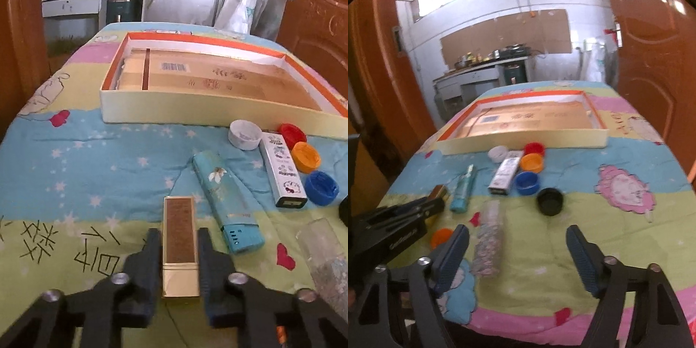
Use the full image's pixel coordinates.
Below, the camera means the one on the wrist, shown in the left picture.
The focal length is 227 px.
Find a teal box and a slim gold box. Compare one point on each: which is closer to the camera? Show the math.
Teal box: at (227, 203), depth: about 14.1 cm
Slim gold box: at (179, 251), depth: about 10.7 cm
Comparison: 10.7 < 14.1
Closer: slim gold box
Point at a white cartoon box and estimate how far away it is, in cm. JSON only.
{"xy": [281, 173], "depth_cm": 16.5}
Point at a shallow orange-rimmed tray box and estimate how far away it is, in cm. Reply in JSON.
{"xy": [219, 112], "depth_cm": 19.9}
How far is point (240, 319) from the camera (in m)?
0.066
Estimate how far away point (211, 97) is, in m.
0.186
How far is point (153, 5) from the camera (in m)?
1.552
